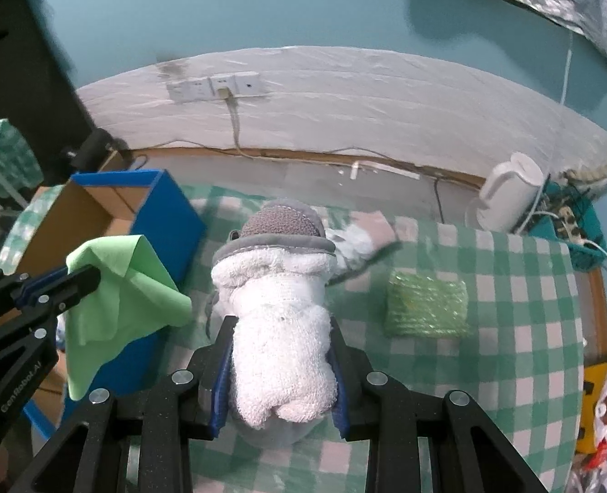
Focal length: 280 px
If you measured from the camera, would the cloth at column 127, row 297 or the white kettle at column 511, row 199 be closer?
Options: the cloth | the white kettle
the cloth
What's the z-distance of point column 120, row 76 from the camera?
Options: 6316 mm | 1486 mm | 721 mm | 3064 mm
721 mm
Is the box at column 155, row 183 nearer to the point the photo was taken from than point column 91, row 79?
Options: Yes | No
Yes
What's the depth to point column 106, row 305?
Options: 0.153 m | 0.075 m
0.153 m
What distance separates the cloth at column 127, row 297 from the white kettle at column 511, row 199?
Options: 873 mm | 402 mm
873 mm
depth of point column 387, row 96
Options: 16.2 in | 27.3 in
27.3 in
